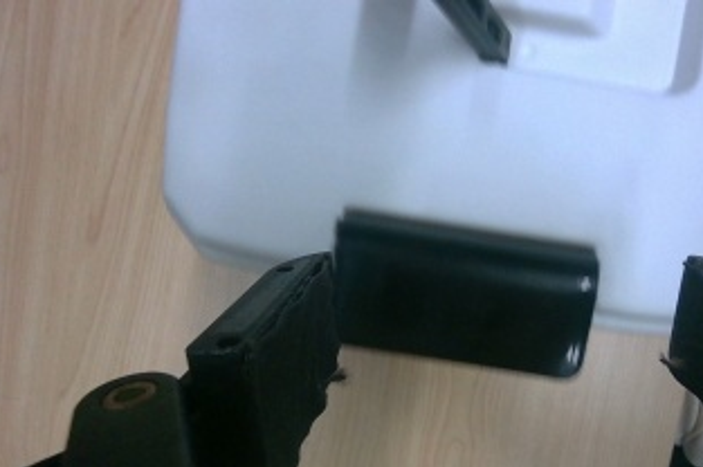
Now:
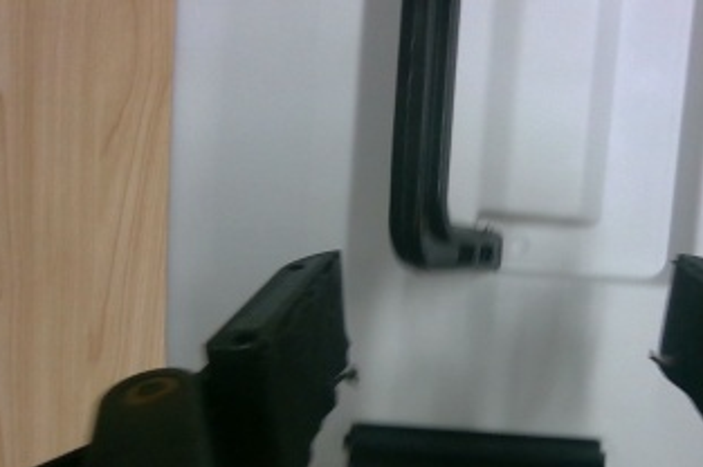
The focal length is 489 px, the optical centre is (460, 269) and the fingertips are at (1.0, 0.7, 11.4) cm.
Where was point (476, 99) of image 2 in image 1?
out of view
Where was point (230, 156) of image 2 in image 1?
out of view
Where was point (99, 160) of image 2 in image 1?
[118, 41]
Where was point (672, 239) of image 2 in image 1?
[680, 56]
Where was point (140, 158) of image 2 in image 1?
[159, 41]
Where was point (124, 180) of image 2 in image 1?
[141, 62]
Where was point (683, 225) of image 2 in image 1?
[692, 41]
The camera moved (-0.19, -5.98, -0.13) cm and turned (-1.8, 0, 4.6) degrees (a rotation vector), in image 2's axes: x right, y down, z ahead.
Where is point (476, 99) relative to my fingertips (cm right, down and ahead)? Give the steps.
In image 1: out of view, so can't triangulate
Depth by eye: about 12.9 cm
Right of the camera = (x - centre x) * depth / focal length = (476 - 460) * 12.9 / 489 = 0.4 cm
Down from the camera = (y - centre y) * depth / focal length = (99 - 269) * 12.9 / 489 = -4.5 cm
Offset = (right, down, depth) - fingertips = (0.4, -4.5, 12.9) - (1.0, 0.7, 11.4) = (-0.6, -5.2, 1.5) cm
Between the fingers? no
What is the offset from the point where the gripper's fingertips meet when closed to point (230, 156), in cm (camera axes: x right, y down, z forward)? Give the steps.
In image 1: out of view, so can't triangulate
Depth by eye: about 12.5 cm
Right of the camera = (x - centre x) * depth / focal length = (230 - 460) * 12.5 / 489 = -5.9 cm
Down from the camera = (y - centre y) * depth / focal length = (156 - 269) * 12.5 / 489 = -2.9 cm
Offset = (right, down, depth) - fingertips = (-5.9, -2.9, 12.5) - (1.0, 0.7, 11.4) = (-6.9, -3.6, 1.1) cm
Between the fingers? no
